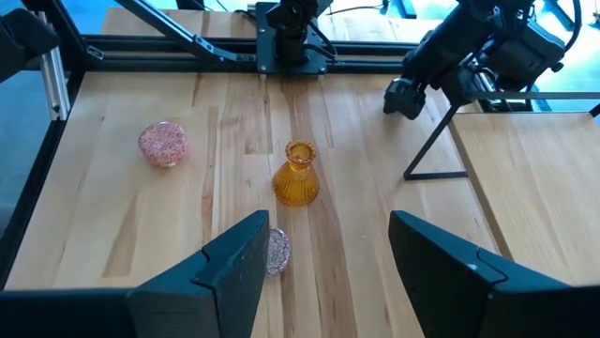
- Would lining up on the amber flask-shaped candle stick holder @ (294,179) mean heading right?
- no
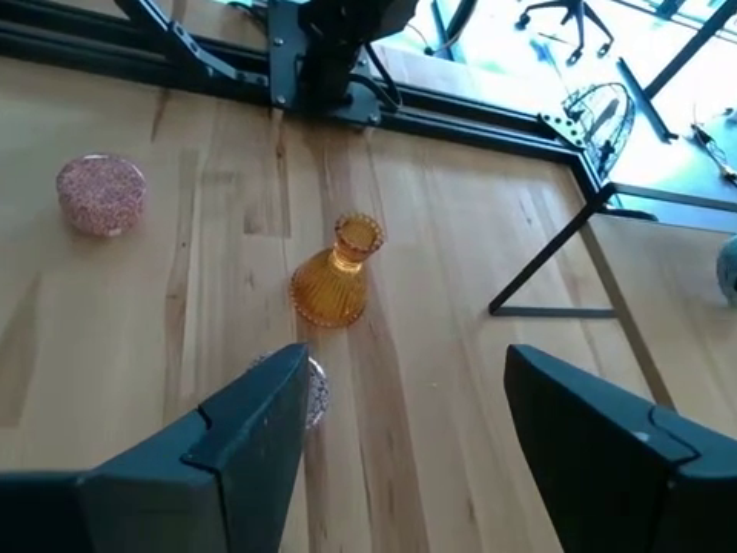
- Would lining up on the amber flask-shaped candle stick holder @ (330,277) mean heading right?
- no
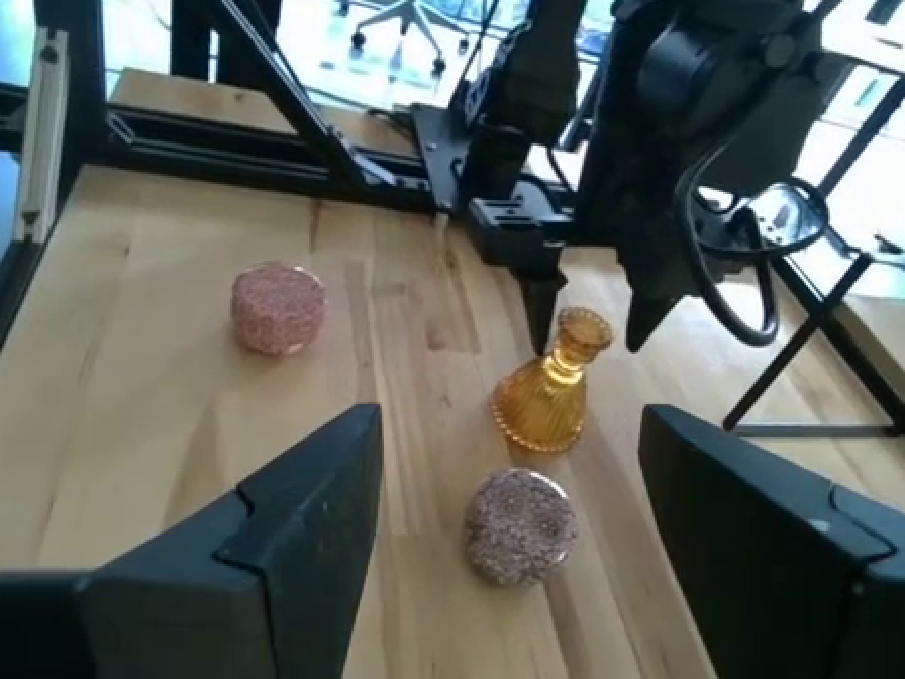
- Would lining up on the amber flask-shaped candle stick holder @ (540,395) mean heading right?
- yes
